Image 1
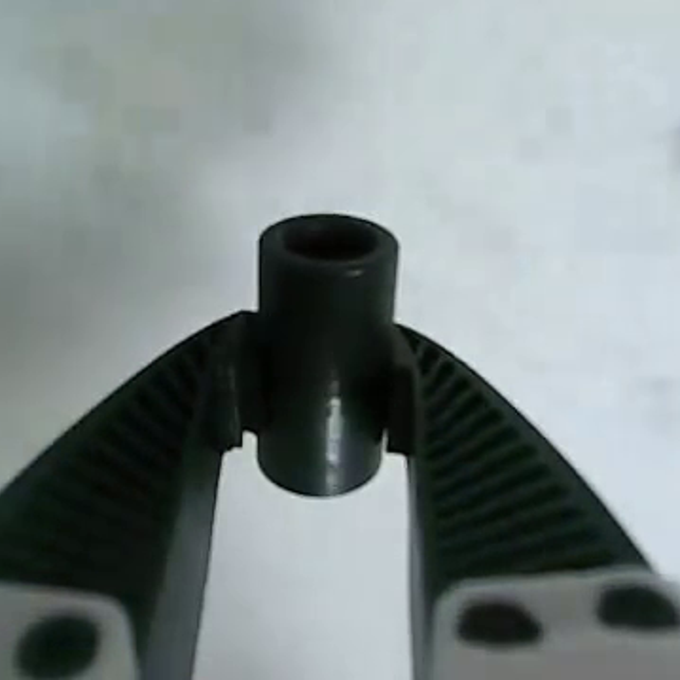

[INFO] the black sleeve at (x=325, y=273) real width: 2 centimeters
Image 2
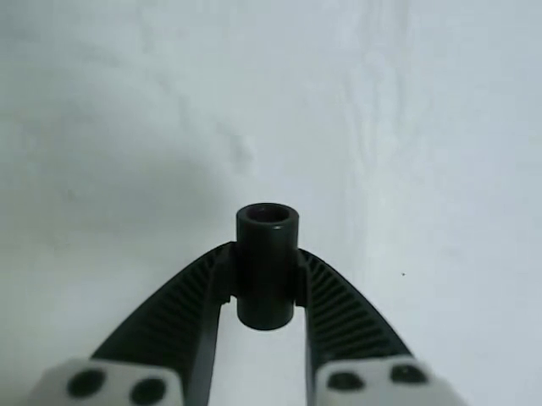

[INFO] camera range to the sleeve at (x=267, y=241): 11 centimeters
